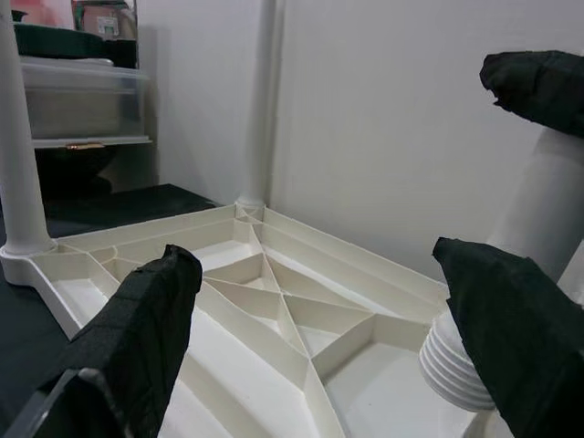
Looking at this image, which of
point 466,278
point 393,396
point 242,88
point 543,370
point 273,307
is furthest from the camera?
point 242,88

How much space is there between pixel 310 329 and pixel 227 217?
272 millimetres

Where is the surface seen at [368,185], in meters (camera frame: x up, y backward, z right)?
(0.050, -0.526, 0.104)

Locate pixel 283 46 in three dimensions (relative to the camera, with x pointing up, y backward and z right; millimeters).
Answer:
(266, -563, -17)

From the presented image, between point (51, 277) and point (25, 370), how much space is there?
0.110 m

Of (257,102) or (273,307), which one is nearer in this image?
(273,307)

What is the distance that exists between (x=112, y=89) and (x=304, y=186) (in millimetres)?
437

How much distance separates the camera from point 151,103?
30.48 inches

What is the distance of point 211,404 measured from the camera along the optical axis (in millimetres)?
249

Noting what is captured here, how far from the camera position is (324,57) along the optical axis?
0.529 meters

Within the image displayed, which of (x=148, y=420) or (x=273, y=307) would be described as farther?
(x=273, y=307)

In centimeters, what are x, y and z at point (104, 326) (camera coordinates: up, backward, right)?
(-1.8, -6.4, -3.3)

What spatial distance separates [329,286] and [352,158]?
0.194 metres

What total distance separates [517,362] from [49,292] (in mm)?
382

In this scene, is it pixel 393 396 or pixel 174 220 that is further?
pixel 174 220

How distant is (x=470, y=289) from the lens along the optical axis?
0.086m

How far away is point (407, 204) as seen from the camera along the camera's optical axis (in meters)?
0.497

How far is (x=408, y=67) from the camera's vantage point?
46.5cm

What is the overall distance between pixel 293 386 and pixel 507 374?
0.234 meters

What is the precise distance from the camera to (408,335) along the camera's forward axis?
0.357 metres

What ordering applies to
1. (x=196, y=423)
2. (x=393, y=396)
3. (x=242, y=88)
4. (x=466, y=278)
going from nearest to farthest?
1. (x=466, y=278)
2. (x=196, y=423)
3. (x=393, y=396)
4. (x=242, y=88)

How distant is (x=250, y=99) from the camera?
1.877 ft

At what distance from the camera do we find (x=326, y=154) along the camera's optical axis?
55.8 cm
